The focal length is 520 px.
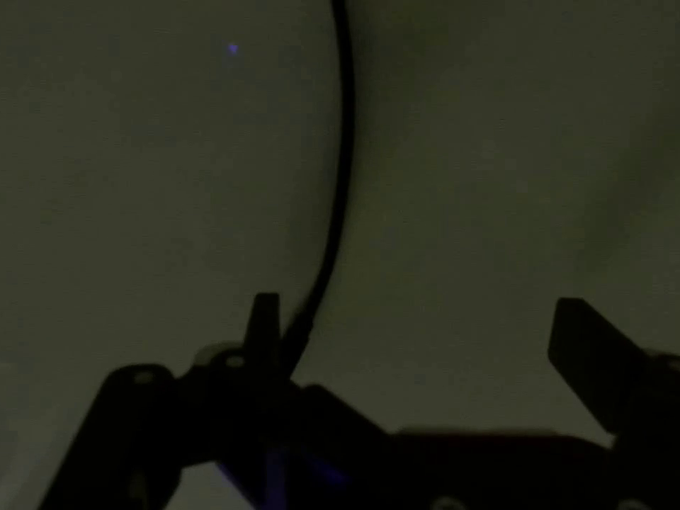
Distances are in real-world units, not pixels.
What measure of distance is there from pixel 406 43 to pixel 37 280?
0.140 m

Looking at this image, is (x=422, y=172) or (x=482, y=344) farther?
(x=482, y=344)

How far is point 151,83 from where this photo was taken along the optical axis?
0.151 meters

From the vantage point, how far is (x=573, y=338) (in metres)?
0.150

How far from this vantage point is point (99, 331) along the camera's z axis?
0.177 metres

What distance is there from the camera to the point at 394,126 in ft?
0.527

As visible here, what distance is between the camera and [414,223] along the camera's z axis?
0.564 ft

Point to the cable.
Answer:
[348, 128]

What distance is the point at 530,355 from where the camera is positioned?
192mm

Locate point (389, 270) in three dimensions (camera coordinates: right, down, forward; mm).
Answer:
(17, 5, 177)

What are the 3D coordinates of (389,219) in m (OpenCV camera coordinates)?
(0.016, -0.011, 0.171)

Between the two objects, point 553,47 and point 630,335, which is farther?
point 630,335

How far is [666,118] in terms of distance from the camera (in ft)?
0.546

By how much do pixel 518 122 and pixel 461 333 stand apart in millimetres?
75

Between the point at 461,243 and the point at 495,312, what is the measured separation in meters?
0.030

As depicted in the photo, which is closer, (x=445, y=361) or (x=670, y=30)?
(x=670, y=30)

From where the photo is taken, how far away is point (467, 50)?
0.155m

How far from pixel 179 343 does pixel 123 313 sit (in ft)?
0.070
